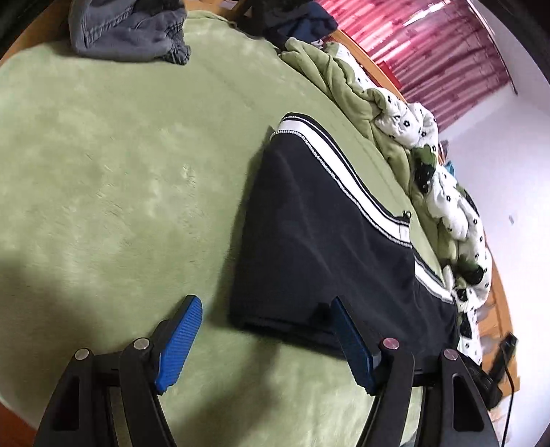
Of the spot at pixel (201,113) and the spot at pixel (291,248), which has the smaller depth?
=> The spot at pixel (291,248) sits closer.
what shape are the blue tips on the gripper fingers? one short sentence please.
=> they're narrow and taper toward the end.
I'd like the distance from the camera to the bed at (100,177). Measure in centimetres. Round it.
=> About 9 centimetres.
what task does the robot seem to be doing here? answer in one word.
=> folding
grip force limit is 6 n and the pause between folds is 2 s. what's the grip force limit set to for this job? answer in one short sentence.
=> the grip force limit is 6 n.
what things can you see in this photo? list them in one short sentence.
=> there's a black garment with white stripes, a green bed cover, a bunched-up white and black patterned cloth, a grey garment, a dark blue garment, a reddish curtain and grippers with blue tips.
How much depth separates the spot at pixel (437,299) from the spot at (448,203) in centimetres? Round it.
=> Close to 26 centimetres.
